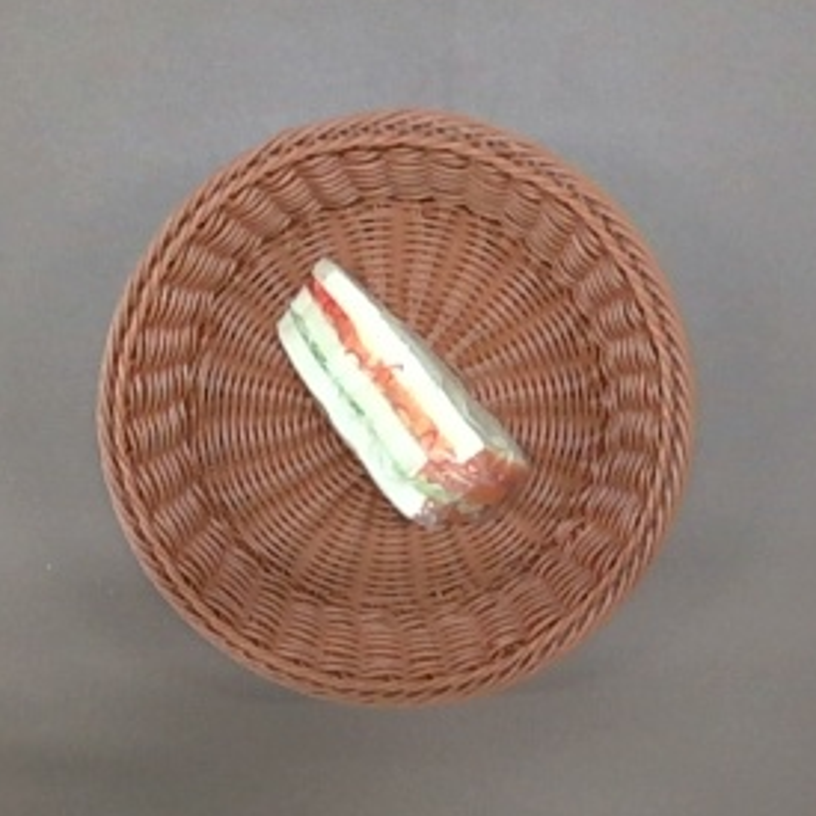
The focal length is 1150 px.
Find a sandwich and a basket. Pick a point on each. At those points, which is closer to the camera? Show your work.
Sandwich: pixel (399, 396), depth: about 51.8 cm
Basket: pixel (200, 508), depth: about 61.6 cm
Comparison: 51.8 < 61.6
Closer: sandwich
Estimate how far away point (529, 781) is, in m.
0.663
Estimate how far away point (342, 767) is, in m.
0.663
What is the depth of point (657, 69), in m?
0.590
